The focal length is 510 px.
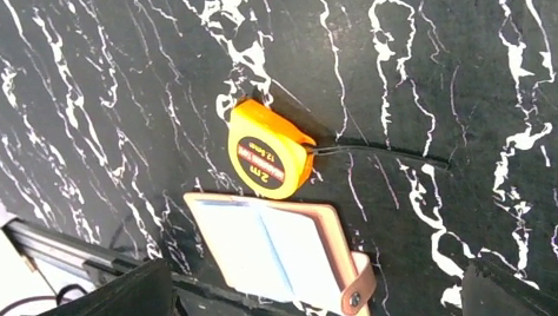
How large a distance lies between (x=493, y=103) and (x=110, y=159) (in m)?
0.379

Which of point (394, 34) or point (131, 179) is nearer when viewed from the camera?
point (394, 34)

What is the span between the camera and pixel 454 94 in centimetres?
24.5

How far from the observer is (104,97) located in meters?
0.448

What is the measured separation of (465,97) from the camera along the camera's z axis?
0.242 meters

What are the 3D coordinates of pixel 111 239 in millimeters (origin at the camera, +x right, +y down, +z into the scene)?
(-198, 98, 618)

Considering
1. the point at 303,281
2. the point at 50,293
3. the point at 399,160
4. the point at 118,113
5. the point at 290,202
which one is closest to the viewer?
the point at 399,160

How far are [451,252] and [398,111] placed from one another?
3.77 inches

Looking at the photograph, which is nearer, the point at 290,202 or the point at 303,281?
the point at 290,202

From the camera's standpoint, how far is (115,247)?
62.1cm

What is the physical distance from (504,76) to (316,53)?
0.102 m

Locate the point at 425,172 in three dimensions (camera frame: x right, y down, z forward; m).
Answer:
(0.082, 0.008, 0.280)

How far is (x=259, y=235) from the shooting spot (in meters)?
0.399

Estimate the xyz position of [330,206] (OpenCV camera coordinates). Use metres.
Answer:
(0.035, 0.033, 0.341)

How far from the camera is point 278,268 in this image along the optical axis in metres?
0.409

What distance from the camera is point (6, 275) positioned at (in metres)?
0.852

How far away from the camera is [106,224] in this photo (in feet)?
1.978

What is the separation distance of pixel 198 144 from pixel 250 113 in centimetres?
9.0

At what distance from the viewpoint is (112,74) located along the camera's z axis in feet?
1.379

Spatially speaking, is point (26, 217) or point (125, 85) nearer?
point (125, 85)

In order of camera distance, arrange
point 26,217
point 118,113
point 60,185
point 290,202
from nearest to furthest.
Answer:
point 290,202, point 118,113, point 60,185, point 26,217

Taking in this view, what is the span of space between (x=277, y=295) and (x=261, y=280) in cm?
1.9

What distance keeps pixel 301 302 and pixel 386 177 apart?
0.181m
